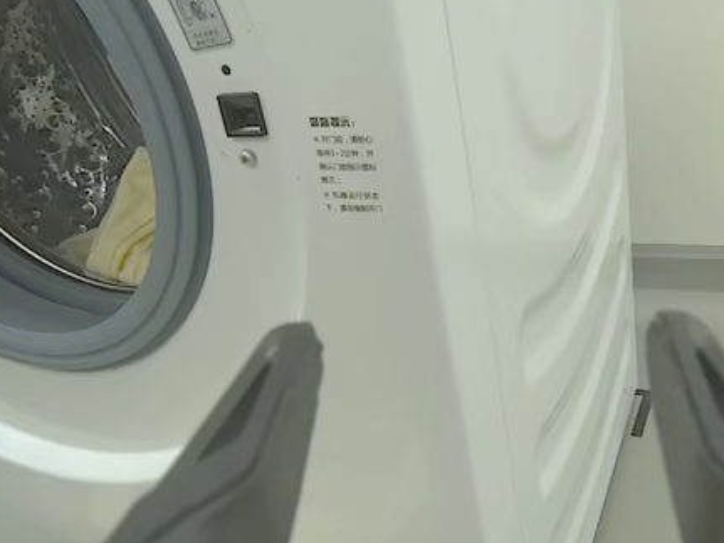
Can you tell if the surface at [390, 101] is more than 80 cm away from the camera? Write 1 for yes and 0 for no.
0

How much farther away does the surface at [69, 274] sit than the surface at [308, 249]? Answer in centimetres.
~23.8 cm

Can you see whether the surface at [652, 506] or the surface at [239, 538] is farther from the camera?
The surface at [652, 506]

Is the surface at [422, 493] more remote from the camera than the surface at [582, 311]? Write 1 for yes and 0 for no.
0

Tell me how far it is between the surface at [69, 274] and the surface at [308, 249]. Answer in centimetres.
~29.9 cm

